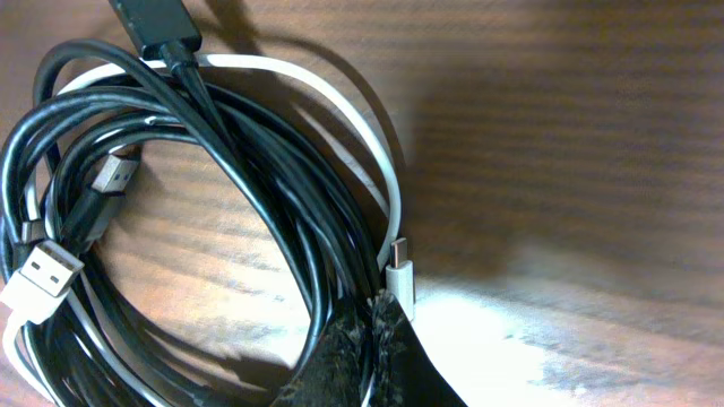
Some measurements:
Let me know the depth of the spot at pixel [539, 133]. (Unit: mm) Number only. 92
Which is farther away in this picture, the spot at pixel [487, 40] or the spot at pixel [54, 214]? spot at pixel [54, 214]
How far away does the spot at pixel [51, 242] sit from the point where this was shot, in mm? Number only. 118
depth of the spot at pixel [292, 341]
(Unit: mm) Number only. 124
Estimate the distance that separates the spot at pixel [51, 242] and the spot at pixel [205, 292]. (Unit: mm) Number only. 50
Which sits closer to the camera, the spot at pixel [205, 292] or the spot at pixel [621, 45], in this frame? spot at pixel [621, 45]
What distance separates the spot at pixel [539, 133] from the spot at pixel [54, 214], in mm? Number only. 150
